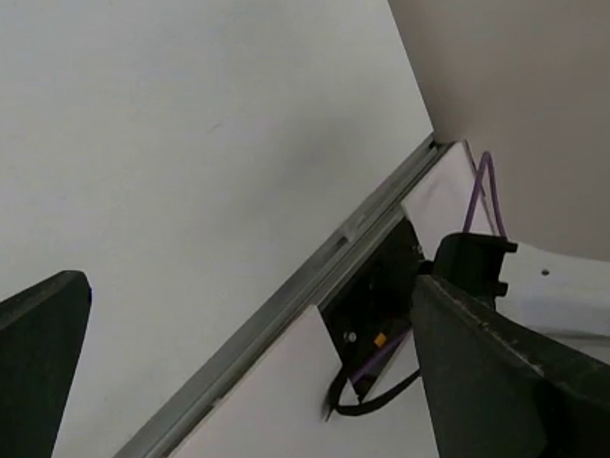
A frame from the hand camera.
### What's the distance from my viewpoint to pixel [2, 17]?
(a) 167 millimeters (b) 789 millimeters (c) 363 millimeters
(c) 363 millimeters

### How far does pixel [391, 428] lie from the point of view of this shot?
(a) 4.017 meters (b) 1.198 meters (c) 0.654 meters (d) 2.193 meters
(c) 0.654 meters

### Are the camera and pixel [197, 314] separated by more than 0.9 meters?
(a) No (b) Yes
(a) No

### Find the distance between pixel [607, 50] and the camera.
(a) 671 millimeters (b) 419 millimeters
(a) 671 millimeters

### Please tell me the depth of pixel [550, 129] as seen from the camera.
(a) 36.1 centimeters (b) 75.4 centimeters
(b) 75.4 centimeters

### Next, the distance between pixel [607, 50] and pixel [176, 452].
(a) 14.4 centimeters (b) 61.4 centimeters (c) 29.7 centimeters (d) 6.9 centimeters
(b) 61.4 centimeters

